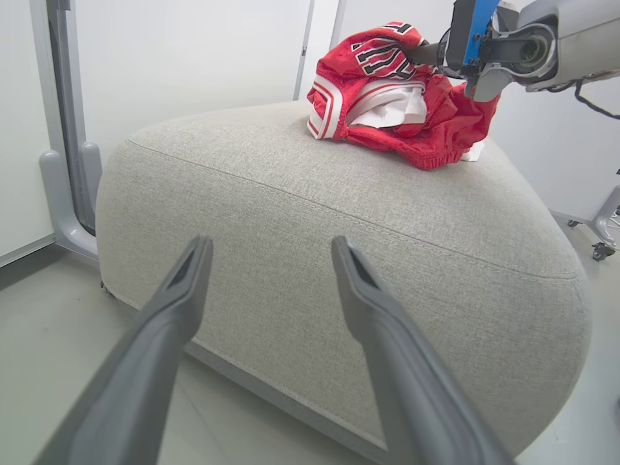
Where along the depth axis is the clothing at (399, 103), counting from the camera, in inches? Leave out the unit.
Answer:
13.9
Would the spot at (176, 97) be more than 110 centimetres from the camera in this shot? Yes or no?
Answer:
No
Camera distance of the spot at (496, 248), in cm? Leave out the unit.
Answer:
26.5
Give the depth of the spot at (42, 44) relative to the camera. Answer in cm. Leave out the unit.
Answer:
44.2
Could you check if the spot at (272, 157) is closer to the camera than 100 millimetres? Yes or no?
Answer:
No
